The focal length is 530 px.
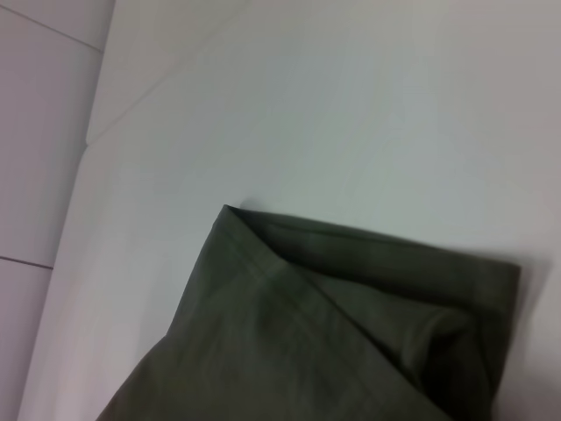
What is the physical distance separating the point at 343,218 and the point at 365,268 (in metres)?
0.04

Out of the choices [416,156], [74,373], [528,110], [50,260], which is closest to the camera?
[528,110]

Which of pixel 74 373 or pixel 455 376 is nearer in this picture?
pixel 455 376

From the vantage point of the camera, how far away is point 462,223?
0.23m

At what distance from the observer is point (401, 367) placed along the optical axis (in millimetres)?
223

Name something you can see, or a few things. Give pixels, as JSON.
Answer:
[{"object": "shirt", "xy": [342, 325]}]

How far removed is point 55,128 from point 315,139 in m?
0.70

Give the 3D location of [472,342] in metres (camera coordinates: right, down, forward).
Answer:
(0.073, 0.051, 0.210)

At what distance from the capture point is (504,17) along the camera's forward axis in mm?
249

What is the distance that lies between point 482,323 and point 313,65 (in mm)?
224

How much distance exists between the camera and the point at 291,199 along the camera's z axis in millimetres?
347

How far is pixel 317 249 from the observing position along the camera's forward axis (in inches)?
11.90

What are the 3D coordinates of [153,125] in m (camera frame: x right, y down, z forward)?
(-0.153, -0.102, 0.621)

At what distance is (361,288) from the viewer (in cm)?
25.9

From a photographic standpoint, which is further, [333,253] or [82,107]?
[82,107]

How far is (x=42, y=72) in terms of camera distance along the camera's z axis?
2.971 ft

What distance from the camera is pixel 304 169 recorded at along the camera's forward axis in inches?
13.58

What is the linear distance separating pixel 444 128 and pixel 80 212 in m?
0.66
